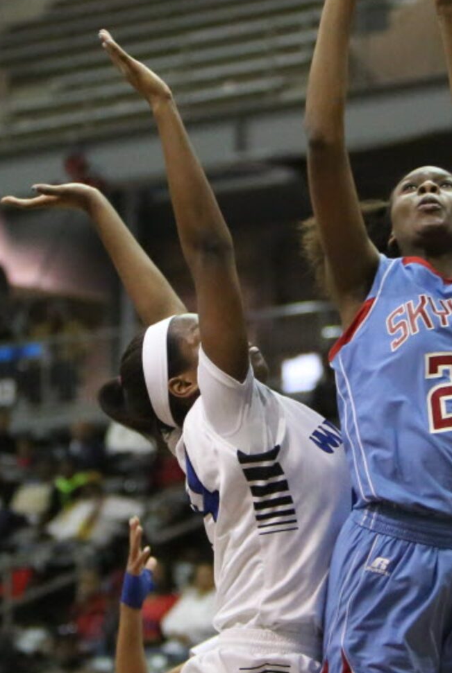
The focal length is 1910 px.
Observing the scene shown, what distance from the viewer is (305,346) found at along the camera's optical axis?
59.3ft

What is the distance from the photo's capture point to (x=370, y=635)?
3.48 metres

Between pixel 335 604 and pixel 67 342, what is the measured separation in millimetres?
16342

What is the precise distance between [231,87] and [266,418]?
1425 centimetres

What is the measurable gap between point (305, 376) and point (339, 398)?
42.4 ft

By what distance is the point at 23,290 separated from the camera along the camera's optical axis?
73.7 feet

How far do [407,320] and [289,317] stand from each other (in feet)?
48.2

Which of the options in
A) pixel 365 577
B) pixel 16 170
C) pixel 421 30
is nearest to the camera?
pixel 365 577

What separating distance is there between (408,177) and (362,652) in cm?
101

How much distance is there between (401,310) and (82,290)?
19085 millimetres

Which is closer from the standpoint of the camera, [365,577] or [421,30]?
[365,577]

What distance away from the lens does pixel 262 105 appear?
16.7 metres

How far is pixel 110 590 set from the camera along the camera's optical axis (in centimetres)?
1439

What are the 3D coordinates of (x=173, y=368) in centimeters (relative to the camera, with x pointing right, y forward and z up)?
(-11, 395, -7)

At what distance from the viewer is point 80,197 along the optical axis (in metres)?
4.34

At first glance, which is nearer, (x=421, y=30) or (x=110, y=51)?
(x=110, y=51)

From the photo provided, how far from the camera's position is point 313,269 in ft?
13.6

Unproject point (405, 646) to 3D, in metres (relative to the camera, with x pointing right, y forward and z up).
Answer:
(0.32, 3.45, -0.56)

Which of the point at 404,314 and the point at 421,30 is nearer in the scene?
the point at 404,314

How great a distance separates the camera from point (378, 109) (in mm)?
15644

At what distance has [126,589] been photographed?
172 inches

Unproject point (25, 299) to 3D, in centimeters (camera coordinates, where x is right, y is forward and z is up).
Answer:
(-236, 2245, 43)

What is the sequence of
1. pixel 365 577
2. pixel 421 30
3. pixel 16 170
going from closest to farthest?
pixel 365 577 < pixel 421 30 < pixel 16 170
